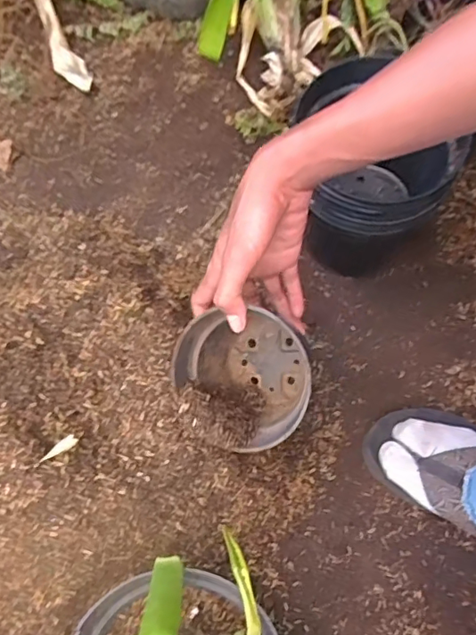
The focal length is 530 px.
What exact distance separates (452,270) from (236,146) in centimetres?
33.4

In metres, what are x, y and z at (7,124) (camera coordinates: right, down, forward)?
(-0.315, -0.242, 0.817)

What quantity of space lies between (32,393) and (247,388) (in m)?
0.21

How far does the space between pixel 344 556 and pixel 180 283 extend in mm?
378

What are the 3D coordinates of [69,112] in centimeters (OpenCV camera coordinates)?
(-23.0, -25.7, 81.6)

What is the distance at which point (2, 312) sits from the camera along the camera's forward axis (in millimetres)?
561

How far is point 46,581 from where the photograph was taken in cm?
46.7

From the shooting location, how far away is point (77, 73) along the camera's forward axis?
2.692 feet

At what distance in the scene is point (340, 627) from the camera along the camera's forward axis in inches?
19.05

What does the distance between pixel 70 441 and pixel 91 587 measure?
15.2 cm

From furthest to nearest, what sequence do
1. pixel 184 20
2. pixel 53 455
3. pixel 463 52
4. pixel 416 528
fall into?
pixel 184 20 → pixel 416 528 → pixel 53 455 → pixel 463 52

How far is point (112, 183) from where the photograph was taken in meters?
0.76

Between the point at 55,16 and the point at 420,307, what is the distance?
650 millimetres

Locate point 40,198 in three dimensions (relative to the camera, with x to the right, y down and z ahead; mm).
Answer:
(-255, -136, 748)

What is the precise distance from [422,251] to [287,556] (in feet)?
1.41

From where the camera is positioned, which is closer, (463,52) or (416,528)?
(463,52)

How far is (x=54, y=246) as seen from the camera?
2.173 feet

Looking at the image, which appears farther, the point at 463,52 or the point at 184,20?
the point at 184,20

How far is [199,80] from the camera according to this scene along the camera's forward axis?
0.84m

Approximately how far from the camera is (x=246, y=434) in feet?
1.52

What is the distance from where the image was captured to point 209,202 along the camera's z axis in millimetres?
746

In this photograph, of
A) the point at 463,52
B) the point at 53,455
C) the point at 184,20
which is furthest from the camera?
the point at 184,20
